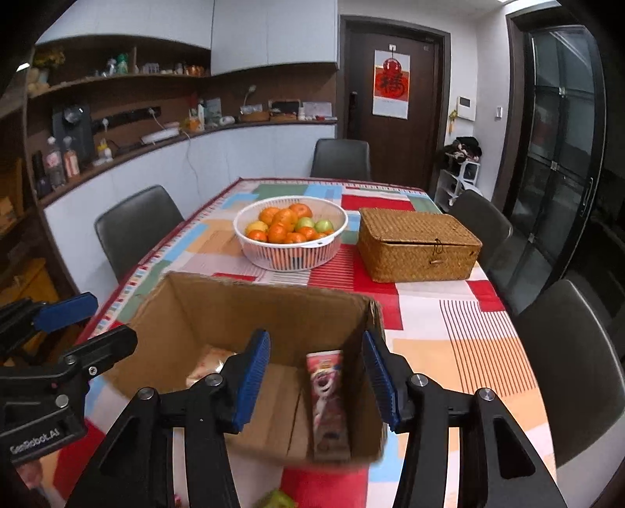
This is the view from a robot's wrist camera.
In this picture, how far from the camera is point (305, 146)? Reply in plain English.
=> The depth is 1.69 m.
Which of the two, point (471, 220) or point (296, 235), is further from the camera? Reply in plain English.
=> Point (471, 220) lies farther out.
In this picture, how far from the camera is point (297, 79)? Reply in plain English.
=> Estimated at 1.57 m.
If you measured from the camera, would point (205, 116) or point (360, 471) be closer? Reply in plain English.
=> Looks like point (360, 471).
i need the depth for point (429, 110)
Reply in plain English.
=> The depth is 1.72 m.
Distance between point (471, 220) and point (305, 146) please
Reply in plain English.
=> Estimated: 1.43 m.
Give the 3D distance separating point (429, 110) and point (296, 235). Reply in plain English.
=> My estimate is 2.19 m.
